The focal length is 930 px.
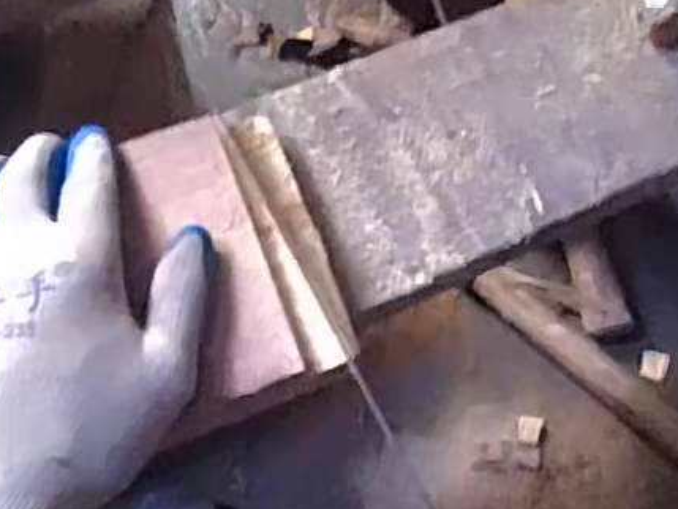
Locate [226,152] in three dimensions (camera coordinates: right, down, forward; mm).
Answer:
(-50, -48, 439)

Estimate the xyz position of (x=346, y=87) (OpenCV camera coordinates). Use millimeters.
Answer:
(5, -89, 490)

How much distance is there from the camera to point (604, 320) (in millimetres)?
880

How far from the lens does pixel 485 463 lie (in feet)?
2.810

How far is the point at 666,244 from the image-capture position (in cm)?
87.3

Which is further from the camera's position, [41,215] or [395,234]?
[395,234]

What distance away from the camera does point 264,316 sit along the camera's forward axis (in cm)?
40.5

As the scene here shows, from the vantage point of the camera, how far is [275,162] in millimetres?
444

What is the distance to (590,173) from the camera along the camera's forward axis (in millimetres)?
448

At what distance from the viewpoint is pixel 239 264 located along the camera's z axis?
41.6 centimetres

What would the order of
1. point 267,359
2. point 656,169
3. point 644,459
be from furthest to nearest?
1. point 644,459
2. point 656,169
3. point 267,359

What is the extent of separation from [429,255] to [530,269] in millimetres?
481

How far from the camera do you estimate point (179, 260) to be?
393 millimetres

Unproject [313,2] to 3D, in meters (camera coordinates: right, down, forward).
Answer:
(-0.029, -0.305, 1.109)

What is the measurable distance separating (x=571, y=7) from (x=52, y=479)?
0.348 metres

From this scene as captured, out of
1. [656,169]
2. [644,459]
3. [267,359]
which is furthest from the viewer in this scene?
[644,459]

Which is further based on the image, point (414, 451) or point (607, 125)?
point (414, 451)

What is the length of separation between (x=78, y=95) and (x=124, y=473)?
0.315 metres

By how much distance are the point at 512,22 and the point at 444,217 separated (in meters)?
0.129

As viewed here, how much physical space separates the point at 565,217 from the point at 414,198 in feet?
0.245

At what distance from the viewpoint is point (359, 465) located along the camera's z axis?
862mm

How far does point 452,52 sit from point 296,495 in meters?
0.487

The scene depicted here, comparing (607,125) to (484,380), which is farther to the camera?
(484,380)
